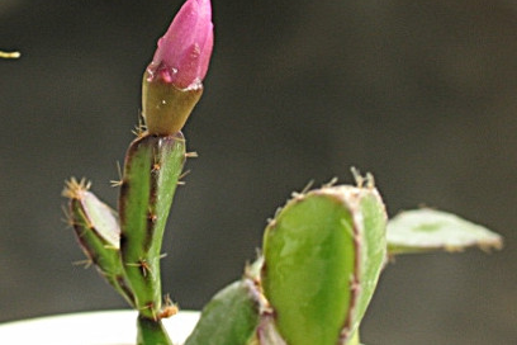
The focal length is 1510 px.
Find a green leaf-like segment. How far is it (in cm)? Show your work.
Position in the image: (147, 213)
Opposite edges: (141, 313), (155, 136)
Size in the image = √((155 - 141)² + (313 - 136)²) = 178 px
True size ≈ 2.4 cm
Distance from the camera = focal length × true size / size in the image = 1510 × 2.4 / 178 = 20.4 cm
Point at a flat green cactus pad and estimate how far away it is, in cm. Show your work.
Position in the image: (436, 232)
Opposite edges: (388, 230), (502, 239)
Size in the image = √((502 - 388)² + (239 - 230)²) = 114 px
True size ≈ 1.7 cm
Distance from the camera = focal length × true size / size in the image = 1510 × 1.7 / 114 = 22.5 cm
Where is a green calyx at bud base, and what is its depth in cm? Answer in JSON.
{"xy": [167, 105], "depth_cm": 20.0}
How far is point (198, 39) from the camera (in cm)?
19.5
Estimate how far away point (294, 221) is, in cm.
18.9
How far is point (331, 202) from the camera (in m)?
0.184
